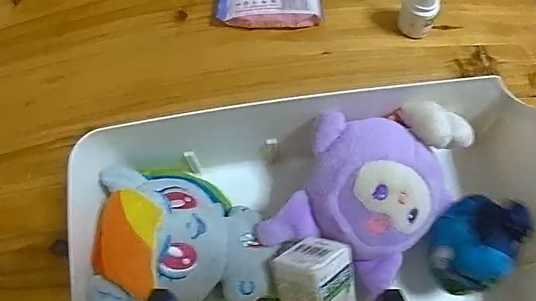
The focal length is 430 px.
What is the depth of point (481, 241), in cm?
23.6
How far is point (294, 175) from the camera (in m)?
0.319
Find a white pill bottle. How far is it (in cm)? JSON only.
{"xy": [421, 8], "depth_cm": 31.7}
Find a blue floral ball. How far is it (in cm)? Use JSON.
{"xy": [477, 247], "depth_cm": 23.6}
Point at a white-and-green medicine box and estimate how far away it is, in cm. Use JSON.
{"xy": [316, 292], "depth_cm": 24.0}
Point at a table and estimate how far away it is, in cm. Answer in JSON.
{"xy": [132, 17], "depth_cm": 37.9}
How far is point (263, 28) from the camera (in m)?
0.365
